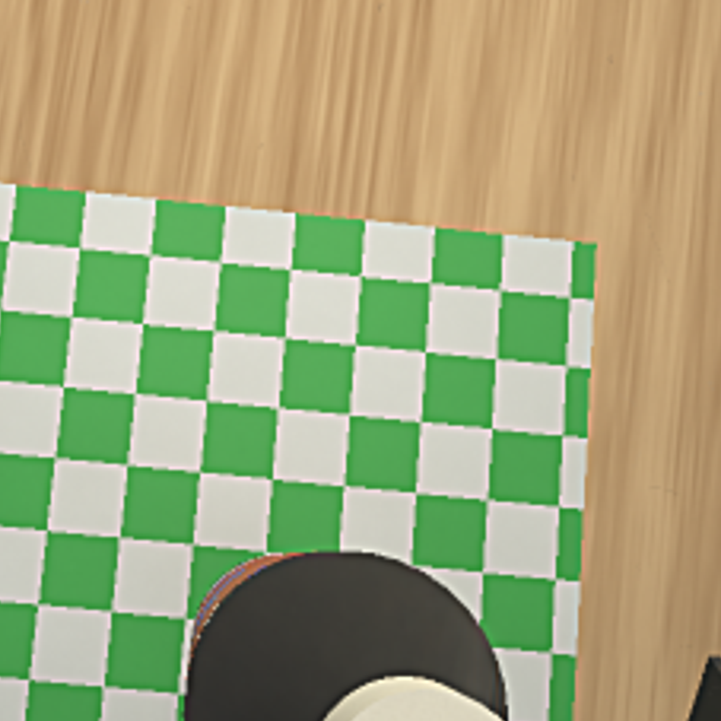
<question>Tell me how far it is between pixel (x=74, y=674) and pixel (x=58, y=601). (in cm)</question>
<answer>2.9 cm.</answer>
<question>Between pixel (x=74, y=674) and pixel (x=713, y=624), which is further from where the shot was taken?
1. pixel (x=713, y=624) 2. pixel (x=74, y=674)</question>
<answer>1</answer>
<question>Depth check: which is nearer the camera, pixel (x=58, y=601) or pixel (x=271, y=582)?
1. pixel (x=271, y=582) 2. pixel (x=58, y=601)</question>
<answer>1</answer>
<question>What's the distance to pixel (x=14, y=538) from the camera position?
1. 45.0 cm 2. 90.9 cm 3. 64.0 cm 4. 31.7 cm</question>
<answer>4</answer>
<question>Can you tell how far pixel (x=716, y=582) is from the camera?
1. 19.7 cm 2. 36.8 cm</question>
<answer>2</answer>
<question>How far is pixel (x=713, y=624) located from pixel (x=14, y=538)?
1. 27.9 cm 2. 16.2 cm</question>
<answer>1</answer>
